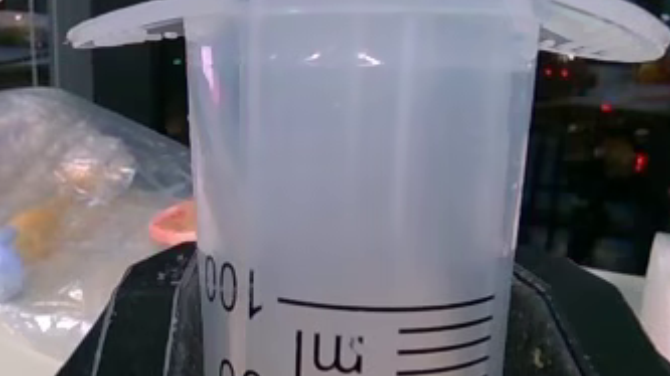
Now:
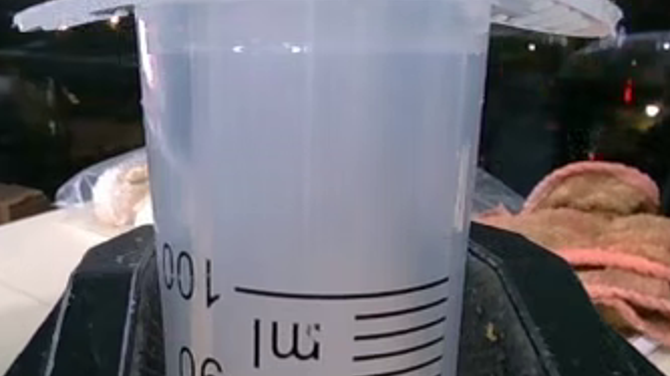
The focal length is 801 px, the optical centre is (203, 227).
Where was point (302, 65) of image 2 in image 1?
moved
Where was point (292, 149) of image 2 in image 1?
moved
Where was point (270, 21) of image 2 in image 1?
moved
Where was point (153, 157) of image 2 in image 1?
moved
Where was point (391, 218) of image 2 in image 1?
moved
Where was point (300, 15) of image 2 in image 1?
moved
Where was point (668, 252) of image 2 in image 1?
hidden
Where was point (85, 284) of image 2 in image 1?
on the gripper
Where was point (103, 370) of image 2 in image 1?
on the gripper
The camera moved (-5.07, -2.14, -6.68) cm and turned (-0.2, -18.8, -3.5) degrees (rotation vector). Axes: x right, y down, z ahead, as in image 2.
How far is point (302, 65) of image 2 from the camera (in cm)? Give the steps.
Match in image 1: it moved, so can't triangulate
Depth by eye ≈ 6.9 cm
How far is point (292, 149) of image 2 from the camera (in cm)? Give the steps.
Match in image 1: it moved, so can't triangulate
Depth by eye ≈ 7.1 cm
